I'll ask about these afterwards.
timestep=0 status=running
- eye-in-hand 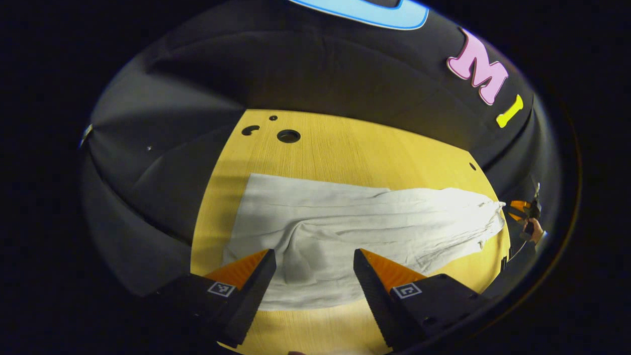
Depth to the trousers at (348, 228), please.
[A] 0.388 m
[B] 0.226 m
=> [B] 0.226 m
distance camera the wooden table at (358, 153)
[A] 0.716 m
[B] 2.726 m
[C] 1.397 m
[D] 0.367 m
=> [D] 0.367 m
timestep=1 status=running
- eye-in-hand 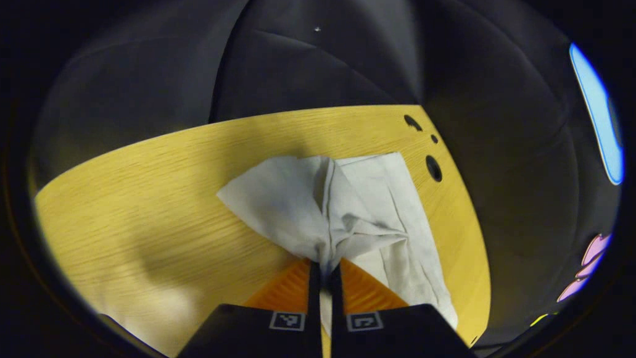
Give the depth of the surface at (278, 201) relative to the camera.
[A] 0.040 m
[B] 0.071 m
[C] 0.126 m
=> [C] 0.126 m
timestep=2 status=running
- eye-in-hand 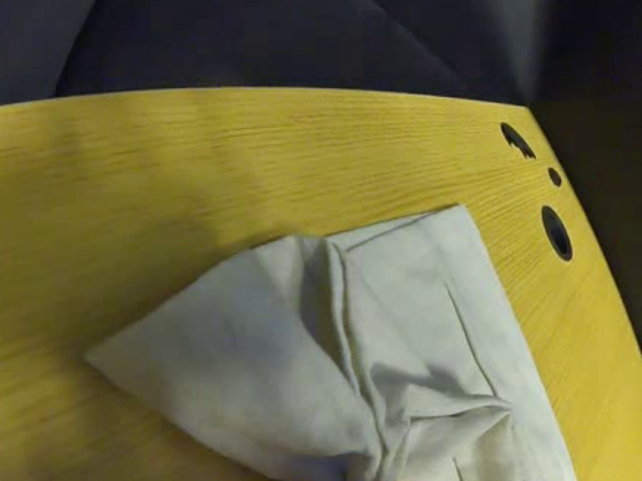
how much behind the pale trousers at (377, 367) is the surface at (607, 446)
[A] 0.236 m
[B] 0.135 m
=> [B] 0.135 m
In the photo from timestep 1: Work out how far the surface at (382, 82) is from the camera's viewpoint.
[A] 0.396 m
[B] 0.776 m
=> [A] 0.396 m
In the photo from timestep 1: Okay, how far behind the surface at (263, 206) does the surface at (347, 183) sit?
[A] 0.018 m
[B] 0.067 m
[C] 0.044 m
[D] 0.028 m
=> [C] 0.044 m
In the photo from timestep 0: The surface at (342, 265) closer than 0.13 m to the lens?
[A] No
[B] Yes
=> [A] No
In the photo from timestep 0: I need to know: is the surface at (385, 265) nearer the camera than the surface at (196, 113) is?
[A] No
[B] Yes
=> [B] Yes
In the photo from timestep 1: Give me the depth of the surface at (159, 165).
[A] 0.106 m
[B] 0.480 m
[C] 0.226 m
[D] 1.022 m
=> [A] 0.106 m
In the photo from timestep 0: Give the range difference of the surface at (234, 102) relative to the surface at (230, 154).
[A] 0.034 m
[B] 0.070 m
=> [B] 0.070 m
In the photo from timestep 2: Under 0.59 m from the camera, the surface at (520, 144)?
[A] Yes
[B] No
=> [A] Yes
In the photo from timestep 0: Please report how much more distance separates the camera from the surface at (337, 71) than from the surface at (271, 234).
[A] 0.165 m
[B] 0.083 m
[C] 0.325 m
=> [B] 0.083 m
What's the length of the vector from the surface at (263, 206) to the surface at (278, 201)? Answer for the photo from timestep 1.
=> 0.010 m
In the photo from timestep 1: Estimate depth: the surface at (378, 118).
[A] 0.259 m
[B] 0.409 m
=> [A] 0.259 m
